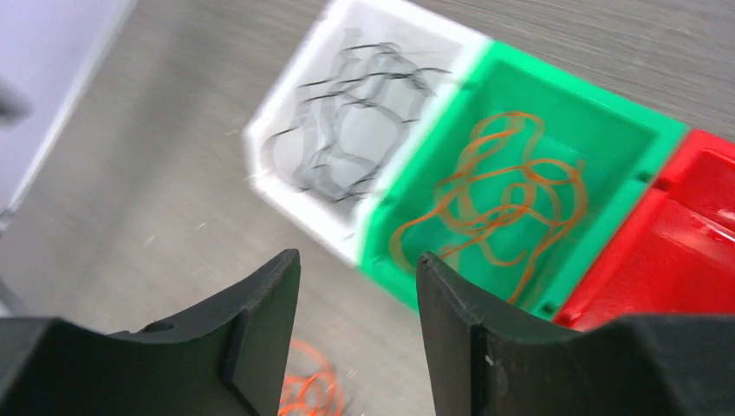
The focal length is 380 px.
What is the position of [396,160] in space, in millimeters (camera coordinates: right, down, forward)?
(22, -34, 248)

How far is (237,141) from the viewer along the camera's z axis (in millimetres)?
388

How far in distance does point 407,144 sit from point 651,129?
0.446 ft

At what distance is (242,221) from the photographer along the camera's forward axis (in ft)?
1.216

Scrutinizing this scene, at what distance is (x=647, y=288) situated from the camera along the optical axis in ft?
0.839

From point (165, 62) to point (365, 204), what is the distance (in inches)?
13.71

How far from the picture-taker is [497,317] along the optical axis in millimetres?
80

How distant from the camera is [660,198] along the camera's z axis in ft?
0.647

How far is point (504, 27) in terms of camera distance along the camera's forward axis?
31.9 centimetres

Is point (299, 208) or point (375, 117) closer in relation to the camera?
point (299, 208)

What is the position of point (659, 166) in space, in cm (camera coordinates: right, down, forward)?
(15.9, -2.5, 19.9)

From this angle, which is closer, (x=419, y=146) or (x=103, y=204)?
(x=419, y=146)

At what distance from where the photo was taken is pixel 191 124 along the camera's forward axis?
1.350ft

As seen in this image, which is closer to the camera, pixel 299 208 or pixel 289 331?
pixel 289 331

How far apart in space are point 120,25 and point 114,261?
1.003 feet

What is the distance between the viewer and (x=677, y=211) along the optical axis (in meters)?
0.256

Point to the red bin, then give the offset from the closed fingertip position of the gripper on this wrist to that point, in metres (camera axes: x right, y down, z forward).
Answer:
[685, 251], offset (0.222, 0.009, 0.103)

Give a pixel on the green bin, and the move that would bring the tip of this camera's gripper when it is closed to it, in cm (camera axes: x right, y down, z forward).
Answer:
[589,87], offset (13.5, -9.1, 6.7)

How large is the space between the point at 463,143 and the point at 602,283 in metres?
0.141

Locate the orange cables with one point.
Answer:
(494, 195)
